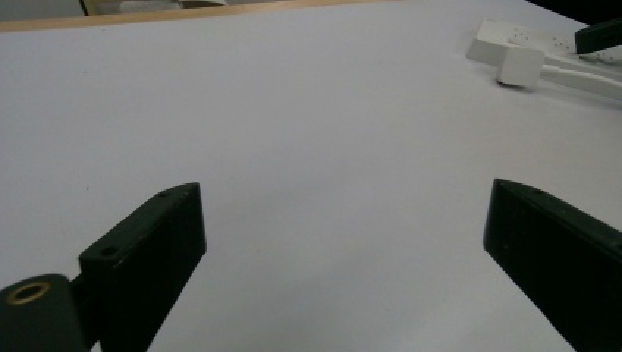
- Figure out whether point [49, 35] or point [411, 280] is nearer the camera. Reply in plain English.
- Checking point [411, 280] against point [49, 35], the one with less depth is point [411, 280].
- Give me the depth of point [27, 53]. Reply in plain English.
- The depth of point [27, 53] is 29.5cm.
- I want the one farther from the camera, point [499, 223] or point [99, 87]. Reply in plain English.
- Measured from the camera, the farther of point [499, 223] and point [99, 87] is point [99, 87].
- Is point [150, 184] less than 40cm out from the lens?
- yes
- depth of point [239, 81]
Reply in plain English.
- In camera coordinates, point [239, 81] has a depth of 29.6cm.
